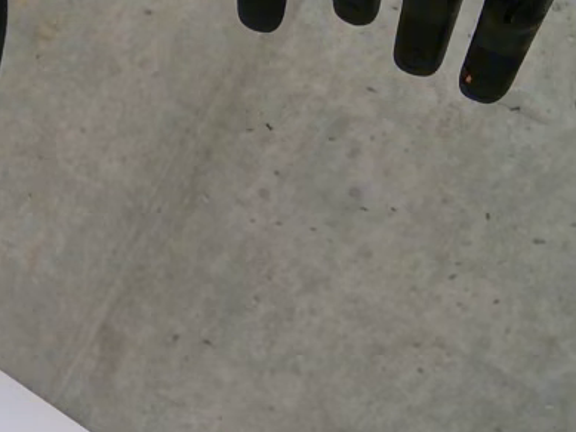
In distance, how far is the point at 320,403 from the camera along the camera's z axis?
0.653m

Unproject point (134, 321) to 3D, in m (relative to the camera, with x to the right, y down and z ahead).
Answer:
(-0.187, 0.128, 0.692)

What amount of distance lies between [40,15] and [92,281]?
1.184 feet

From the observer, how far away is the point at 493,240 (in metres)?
0.646

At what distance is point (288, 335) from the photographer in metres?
0.666

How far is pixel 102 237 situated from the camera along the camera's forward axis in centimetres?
70.8

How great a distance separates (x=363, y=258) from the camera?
2.175ft

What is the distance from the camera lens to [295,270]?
67.2cm

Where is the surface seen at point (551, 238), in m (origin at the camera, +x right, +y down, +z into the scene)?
(0.277, 0.025, 0.638)

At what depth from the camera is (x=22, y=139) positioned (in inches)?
29.02

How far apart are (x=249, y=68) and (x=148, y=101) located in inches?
5.18

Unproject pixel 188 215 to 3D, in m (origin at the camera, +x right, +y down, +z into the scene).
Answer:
(-0.120, -0.001, 0.696)

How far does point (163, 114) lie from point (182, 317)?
24.9 centimetres

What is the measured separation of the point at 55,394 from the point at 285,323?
11.87 inches

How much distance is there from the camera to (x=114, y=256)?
70.4 cm

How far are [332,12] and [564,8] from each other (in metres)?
0.251

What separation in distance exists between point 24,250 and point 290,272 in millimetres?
344

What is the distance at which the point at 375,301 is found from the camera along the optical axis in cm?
65.7
